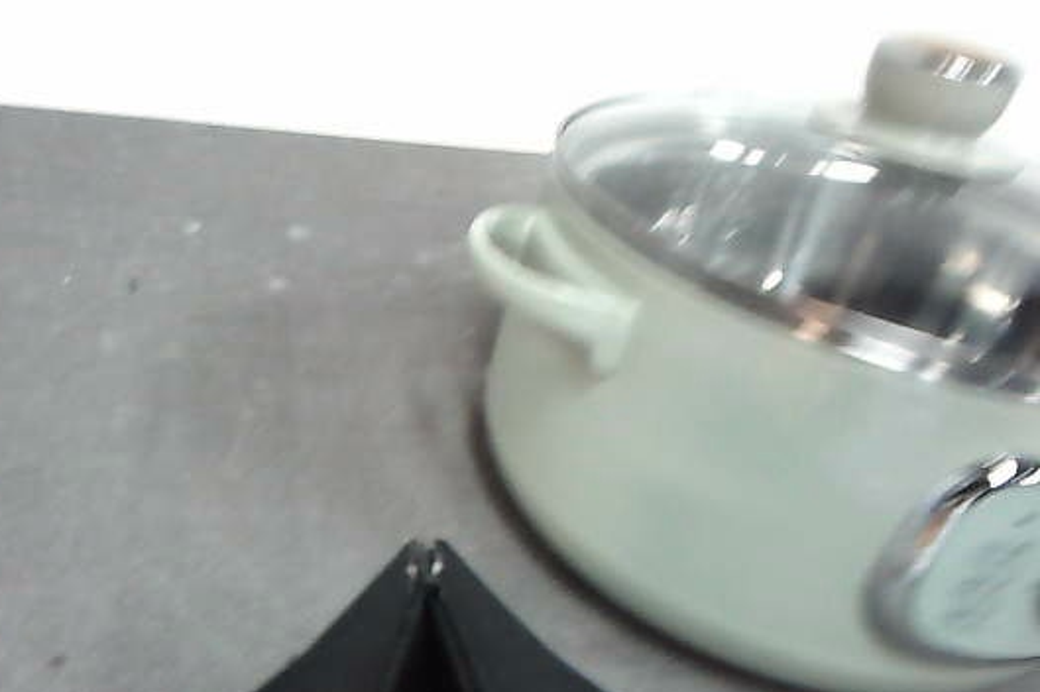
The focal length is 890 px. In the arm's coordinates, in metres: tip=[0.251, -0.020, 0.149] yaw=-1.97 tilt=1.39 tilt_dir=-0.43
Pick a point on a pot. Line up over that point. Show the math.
Pot: at (761, 380)
Spot straight below the gripper: below the image
Error right in the image ~ 0.097 m
Error up in the image ~ 0.114 m
Image right, in the arm's axes = (cos(yaw), sin(yaw)) = (cos(-1.97), sin(-1.97)) = (-0.389, -0.921)
Image up, in the arm's axes = (-sin(yaw), cos(yaw)) = (0.921, -0.389)
Move = error right * image right + error up * image up = 0.097 * (-0.389, -0.921) + 0.114 * (0.921, -0.389) = (0.067, -0.134) m
Target = tip + move = (0.251, -0.020) + (0.067, -0.134) = (0.318, -0.154) m
Distance to move = sqrt(0.067**2 + (-0.134)**2) = 0.150 m
Lined up to begin with (within 0.02 m)? 0.150 >= 0.02, so no
